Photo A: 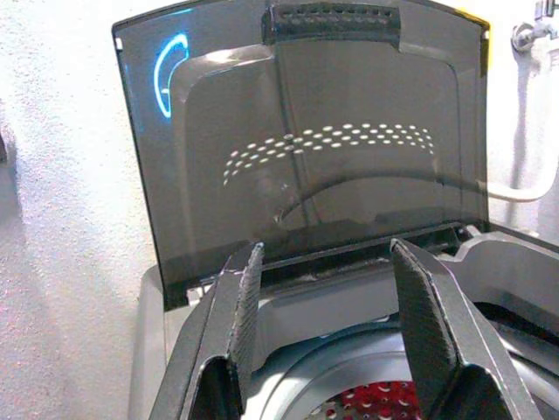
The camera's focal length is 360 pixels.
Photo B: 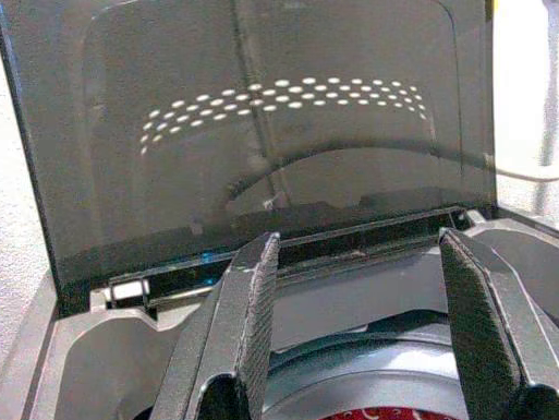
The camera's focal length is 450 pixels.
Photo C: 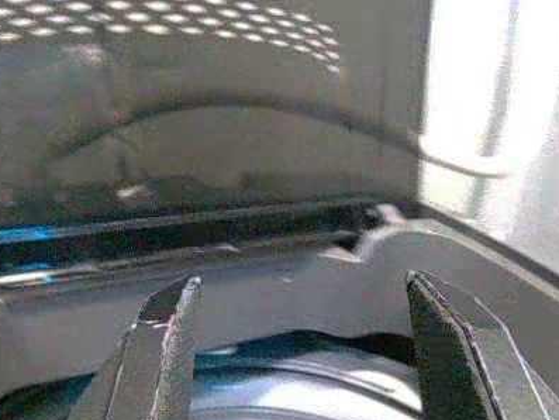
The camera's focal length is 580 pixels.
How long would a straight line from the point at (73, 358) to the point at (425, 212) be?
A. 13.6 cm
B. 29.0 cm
B
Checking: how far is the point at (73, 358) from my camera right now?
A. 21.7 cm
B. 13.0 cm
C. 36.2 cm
C
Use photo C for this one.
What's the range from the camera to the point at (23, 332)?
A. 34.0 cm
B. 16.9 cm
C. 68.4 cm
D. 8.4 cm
A
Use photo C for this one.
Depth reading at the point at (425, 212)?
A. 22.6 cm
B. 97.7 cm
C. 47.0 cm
C
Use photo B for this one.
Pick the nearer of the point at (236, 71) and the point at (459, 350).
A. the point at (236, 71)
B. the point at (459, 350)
B
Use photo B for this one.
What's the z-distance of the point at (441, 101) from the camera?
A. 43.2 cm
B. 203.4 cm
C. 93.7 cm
A
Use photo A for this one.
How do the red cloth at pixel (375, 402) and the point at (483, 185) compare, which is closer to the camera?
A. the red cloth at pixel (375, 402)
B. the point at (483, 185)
B
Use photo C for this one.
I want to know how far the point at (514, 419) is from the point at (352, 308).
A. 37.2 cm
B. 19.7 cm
A
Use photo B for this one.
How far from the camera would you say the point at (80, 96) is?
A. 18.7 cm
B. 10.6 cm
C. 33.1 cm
C
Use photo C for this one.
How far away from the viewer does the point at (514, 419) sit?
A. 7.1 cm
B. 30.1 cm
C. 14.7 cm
A
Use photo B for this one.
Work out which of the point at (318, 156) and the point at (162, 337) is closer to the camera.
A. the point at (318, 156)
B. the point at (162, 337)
B
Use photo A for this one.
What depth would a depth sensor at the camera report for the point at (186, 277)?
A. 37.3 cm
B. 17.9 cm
A
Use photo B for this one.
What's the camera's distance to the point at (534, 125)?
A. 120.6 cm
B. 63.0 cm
B
